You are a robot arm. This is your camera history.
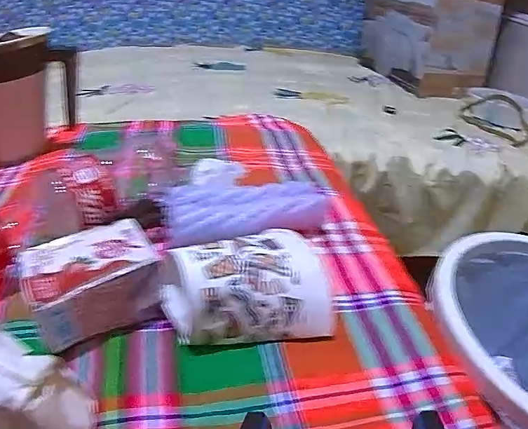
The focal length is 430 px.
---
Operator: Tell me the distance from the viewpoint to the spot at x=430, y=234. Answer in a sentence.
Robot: In camera coordinates, the spot at x=430, y=234 has a depth of 744 mm.
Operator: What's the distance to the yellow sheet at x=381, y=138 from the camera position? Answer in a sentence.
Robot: The z-distance from the camera to the yellow sheet at x=381, y=138 is 762 mm.
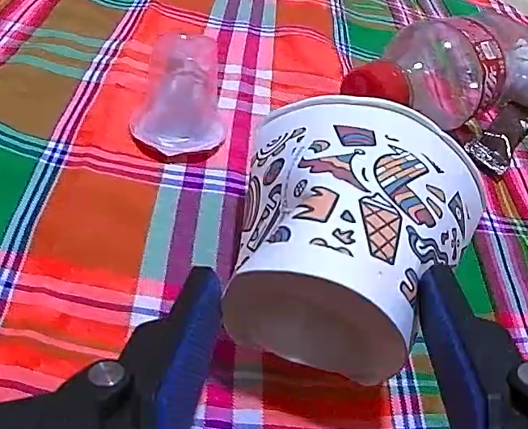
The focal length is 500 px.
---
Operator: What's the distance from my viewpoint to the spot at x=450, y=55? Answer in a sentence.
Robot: From the viewpoint of this photo, the spot at x=450, y=55 is 222 mm away.
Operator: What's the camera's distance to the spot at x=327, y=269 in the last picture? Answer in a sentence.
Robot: The spot at x=327, y=269 in the last picture lies at roughly 106 mm from the camera.
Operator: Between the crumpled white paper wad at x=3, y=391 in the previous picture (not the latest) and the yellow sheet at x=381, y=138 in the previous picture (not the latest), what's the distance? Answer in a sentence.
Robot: The 3D distance between the crumpled white paper wad at x=3, y=391 in the previous picture (not the latest) and the yellow sheet at x=381, y=138 in the previous picture (not the latest) comes to 728 mm.
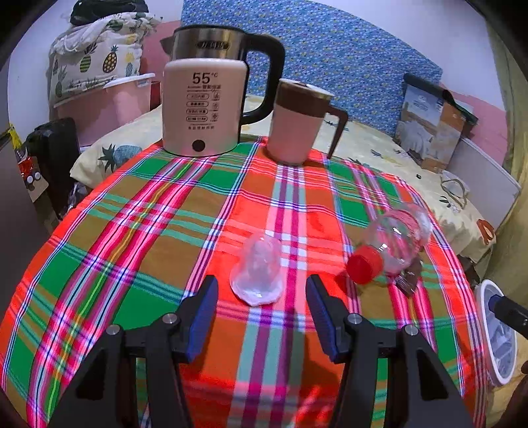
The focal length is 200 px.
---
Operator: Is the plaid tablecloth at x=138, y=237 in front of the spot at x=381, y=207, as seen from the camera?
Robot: Yes.
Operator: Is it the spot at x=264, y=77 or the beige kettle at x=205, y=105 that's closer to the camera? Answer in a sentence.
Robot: Out of the spot at x=264, y=77 and the beige kettle at x=205, y=105, closest to the camera is the beige kettle at x=205, y=105.
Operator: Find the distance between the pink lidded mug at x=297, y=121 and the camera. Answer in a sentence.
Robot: From where the picture was taken, the pink lidded mug at x=297, y=121 is about 268 mm away.
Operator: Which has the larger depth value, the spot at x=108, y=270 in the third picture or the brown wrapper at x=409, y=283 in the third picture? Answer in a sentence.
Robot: Between the spot at x=108, y=270 in the third picture and the brown wrapper at x=409, y=283 in the third picture, the more distant from the lens is the brown wrapper at x=409, y=283 in the third picture.
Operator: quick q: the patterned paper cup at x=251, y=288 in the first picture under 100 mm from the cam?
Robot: No.
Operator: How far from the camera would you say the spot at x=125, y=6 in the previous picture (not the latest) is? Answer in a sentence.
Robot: The spot at x=125, y=6 in the previous picture (not the latest) has a depth from the camera of 278 mm.
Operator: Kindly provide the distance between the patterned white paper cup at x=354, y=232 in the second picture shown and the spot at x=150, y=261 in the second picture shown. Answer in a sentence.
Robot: The patterned white paper cup at x=354, y=232 in the second picture shown and the spot at x=150, y=261 in the second picture shown are 81 mm apart.
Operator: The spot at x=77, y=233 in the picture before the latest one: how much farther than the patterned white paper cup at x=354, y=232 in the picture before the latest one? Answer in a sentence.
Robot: Along the optical axis, the spot at x=77, y=233 in the picture before the latest one lies beyond the patterned white paper cup at x=354, y=232 in the picture before the latest one by 53 mm.
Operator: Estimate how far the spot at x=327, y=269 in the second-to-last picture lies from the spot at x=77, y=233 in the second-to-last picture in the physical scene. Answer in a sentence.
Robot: The real-world distance between the spot at x=77, y=233 in the second-to-last picture and the spot at x=327, y=269 in the second-to-last picture is approximately 100 mm.
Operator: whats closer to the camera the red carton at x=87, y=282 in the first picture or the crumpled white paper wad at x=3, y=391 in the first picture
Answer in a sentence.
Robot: Comparing the red carton at x=87, y=282 in the first picture and the crumpled white paper wad at x=3, y=391 in the first picture, the smaller distance from the camera belongs to the crumpled white paper wad.
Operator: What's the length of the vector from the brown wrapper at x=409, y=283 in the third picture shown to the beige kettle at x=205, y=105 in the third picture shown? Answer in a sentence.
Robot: The Euclidean distance from the brown wrapper at x=409, y=283 in the third picture shown to the beige kettle at x=205, y=105 in the third picture shown measures 342 mm.
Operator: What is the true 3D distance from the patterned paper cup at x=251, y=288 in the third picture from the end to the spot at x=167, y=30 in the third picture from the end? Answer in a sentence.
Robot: As the crow flies, the patterned paper cup at x=251, y=288 in the third picture from the end to the spot at x=167, y=30 in the third picture from the end is 1392 mm.
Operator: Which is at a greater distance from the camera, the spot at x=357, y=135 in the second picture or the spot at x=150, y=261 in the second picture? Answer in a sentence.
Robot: Depth comparison of the spot at x=357, y=135 in the second picture and the spot at x=150, y=261 in the second picture: the farther is the spot at x=150, y=261 in the second picture.
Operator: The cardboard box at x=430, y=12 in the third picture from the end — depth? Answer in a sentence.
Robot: The distance between the camera and the cardboard box at x=430, y=12 in the third picture from the end comes out to 1125 mm.
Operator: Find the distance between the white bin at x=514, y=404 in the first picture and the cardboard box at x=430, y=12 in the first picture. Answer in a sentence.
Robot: The white bin at x=514, y=404 in the first picture and the cardboard box at x=430, y=12 in the first picture sit about 1233 mm from each other.
